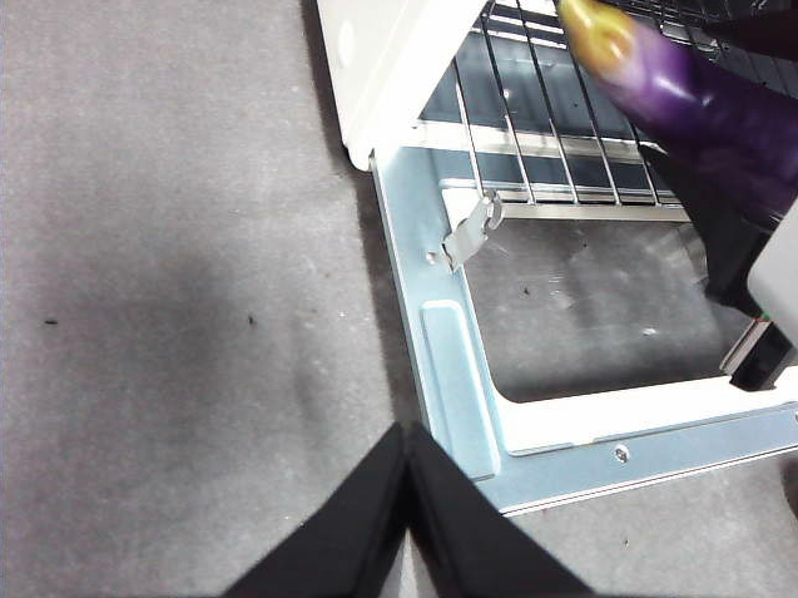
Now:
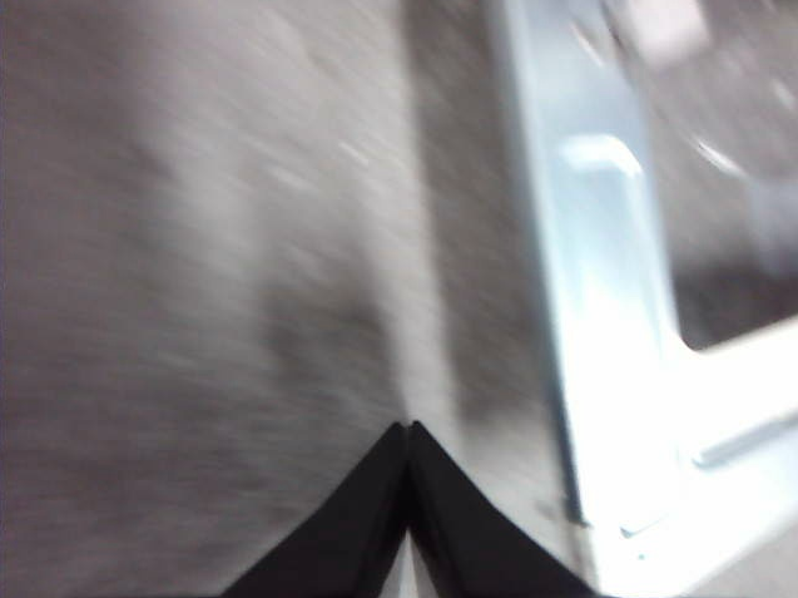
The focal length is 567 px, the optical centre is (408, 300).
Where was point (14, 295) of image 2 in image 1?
[194, 374]
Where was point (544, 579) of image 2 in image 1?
on the gripper
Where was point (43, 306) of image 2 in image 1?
[204, 380]
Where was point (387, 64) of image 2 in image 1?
[360, 274]
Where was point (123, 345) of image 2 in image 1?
[235, 398]
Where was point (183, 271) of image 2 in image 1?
[262, 367]
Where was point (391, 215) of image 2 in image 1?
[362, 343]
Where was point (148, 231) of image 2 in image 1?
[248, 350]
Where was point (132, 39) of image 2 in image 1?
[246, 273]
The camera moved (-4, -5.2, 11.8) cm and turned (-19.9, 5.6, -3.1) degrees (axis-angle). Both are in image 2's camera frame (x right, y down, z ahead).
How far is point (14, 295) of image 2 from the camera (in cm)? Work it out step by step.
In image 1: (194, 374)
Lens distortion: small
With the camera's turn undone = (194, 374) rotated by (19.9, -5.6, 3.1) degrees = (124, 159)
Disparity in y = 159 - 295 = -136 px
Pixels from centre = 159 - 300 = -141 px
Depth = (focal length × move down - pixels from centre × move ahead) / disparity = (567 × (-5.2) - (-141) × 11.8) / (-136) = (-2948.4 - (-1663.8)) / (-136) = -1284.6 / (-136) = 9.4 cm
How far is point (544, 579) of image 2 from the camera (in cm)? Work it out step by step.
In image 1: it moves with the camera, so can't triangulate
Depth by eye ≈ 6.6 cm
